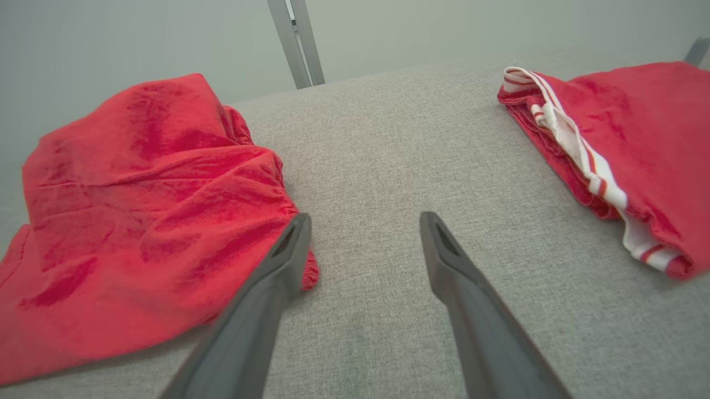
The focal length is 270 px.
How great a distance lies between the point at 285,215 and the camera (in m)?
0.166

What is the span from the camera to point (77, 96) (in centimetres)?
65.3

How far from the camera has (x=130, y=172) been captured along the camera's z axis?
16.1 cm

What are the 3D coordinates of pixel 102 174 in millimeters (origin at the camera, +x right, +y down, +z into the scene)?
(-150, -14, 158)

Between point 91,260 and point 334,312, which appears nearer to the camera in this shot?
point 334,312

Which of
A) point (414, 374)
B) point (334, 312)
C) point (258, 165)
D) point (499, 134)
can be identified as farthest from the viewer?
point (499, 134)

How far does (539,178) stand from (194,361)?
219mm

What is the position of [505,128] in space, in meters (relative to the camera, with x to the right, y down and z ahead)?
(0.131, -0.061, 0.236)

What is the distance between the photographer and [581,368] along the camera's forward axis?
121 mm

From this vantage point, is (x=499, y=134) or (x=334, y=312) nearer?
(x=334, y=312)

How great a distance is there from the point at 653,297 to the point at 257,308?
0.623ft

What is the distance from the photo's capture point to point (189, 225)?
159 millimetres

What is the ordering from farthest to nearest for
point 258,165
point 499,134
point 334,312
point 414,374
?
point 499,134, point 258,165, point 334,312, point 414,374

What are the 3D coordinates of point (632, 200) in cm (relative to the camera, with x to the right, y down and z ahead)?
(14.6, 0.1, 13.9)

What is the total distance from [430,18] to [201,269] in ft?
2.293

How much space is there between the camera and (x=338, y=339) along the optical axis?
0.478ft

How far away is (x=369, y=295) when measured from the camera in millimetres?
157

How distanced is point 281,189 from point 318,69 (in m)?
0.586

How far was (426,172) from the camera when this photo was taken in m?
0.213

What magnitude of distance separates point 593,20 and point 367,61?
1.833 ft

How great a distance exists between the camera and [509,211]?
0.584 ft

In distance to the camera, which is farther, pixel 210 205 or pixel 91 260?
pixel 91 260

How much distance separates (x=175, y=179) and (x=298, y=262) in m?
0.125
